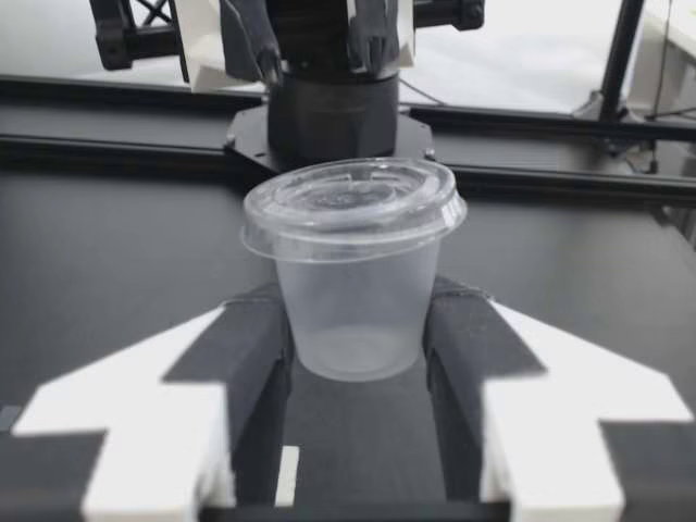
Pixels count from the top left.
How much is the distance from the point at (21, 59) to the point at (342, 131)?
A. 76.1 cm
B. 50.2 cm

B

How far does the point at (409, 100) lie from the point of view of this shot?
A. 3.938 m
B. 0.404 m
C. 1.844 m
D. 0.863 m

D

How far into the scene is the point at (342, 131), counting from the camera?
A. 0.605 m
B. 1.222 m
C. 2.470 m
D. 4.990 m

A

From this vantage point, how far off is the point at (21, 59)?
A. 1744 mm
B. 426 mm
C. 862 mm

C

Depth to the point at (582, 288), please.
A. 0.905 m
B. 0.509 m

B

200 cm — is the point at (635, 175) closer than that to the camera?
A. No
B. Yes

B

